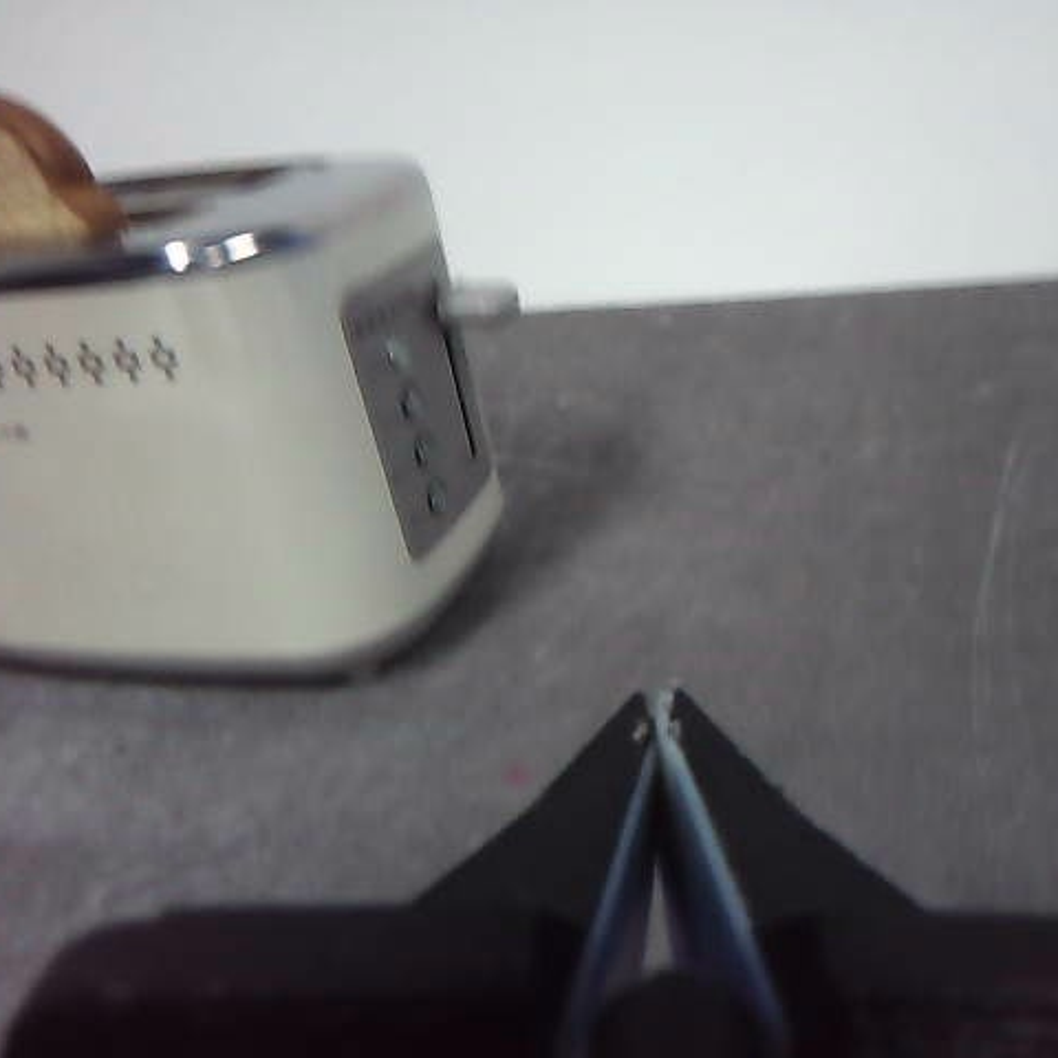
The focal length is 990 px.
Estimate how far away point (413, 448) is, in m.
0.387
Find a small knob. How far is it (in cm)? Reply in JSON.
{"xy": [486, 303], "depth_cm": 39.0}
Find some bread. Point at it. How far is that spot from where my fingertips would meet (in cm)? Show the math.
Where the fingertips would meet: pixel (666, 764), depth ≈ 12.3 cm
Bread: pixel (3, 177), depth ≈ 33.3 cm
Ahead = object depth − fingertip depth = 33.3 − 12.3 = 21.0 cm
Right of the fingertips ≈ -22.0 cm
Down from the fingertips ≈ -14.6 cm
Total distance = √(ahead² + right² + down²) = √(21.0² + (-22.0)² + (-14.6)²) = 33.7 cm
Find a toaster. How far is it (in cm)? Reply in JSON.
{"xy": [179, 422], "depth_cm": 33.3}
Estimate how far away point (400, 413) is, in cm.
37.7
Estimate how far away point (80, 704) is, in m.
0.413
